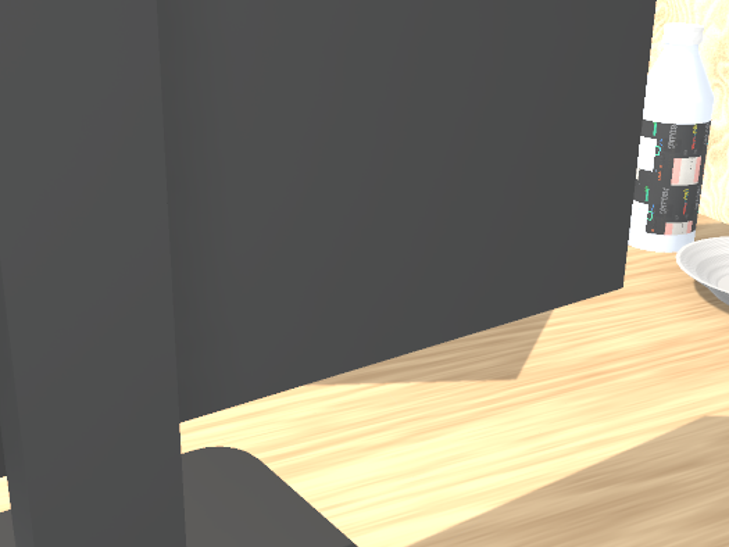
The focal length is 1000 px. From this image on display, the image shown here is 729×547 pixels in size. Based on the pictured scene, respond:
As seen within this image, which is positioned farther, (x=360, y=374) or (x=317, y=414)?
(x=360, y=374)

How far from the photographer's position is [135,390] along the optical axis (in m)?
0.34

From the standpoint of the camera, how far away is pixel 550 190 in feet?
1.55

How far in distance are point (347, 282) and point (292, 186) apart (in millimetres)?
53

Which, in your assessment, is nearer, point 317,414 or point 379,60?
point 379,60

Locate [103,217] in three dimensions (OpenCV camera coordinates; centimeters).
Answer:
(-8.2, -1.8, 31.4)

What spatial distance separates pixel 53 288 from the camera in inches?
12.28

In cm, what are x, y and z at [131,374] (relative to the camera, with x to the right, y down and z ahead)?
(-7.9, 3.4, 33.8)

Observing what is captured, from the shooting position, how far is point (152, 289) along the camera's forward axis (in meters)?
0.33

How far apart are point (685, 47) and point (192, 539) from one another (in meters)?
0.56

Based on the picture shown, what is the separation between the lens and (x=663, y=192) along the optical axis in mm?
807

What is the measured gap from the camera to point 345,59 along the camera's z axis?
38.2 centimetres

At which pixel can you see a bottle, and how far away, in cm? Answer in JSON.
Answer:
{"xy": [672, 145], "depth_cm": 79.2}

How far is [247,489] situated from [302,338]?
4.00 inches

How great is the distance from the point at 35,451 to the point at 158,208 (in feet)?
0.29

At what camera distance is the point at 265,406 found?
1.866 ft

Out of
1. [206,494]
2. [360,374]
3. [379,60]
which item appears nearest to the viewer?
[379,60]

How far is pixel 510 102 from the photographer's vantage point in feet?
1.44
